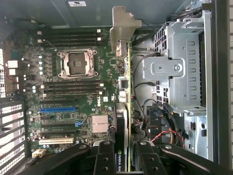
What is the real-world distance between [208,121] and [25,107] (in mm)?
414

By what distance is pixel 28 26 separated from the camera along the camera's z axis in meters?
0.339

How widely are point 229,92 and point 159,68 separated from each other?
0.127m

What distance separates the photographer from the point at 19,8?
27.5cm

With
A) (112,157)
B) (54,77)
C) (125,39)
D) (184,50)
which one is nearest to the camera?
(112,157)

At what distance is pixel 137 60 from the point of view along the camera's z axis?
1.268 ft

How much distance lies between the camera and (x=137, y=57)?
387mm

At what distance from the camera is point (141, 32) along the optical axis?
38.7 centimetres

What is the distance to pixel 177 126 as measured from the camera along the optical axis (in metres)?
0.297

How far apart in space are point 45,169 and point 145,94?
340mm

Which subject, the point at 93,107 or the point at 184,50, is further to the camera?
the point at 93,107

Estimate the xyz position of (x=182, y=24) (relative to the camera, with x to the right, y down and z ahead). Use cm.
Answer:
(11.7, -11.4, 25.0)

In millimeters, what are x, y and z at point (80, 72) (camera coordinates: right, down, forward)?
(-90, -44, 369)

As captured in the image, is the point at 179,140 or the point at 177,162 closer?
the point at 177,162

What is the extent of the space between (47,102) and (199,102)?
0.363m

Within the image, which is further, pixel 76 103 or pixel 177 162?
pixel 76 103

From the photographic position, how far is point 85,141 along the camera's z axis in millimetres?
377

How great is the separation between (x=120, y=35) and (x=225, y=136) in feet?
0.789

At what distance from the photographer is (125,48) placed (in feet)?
0.482

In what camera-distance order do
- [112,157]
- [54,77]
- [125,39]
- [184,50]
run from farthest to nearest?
[54,77], [184,50], [125,39], [112,157]

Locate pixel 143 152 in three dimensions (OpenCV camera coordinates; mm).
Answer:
(18, 41, 92)

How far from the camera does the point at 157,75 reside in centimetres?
29.9

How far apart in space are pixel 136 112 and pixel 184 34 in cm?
21.6
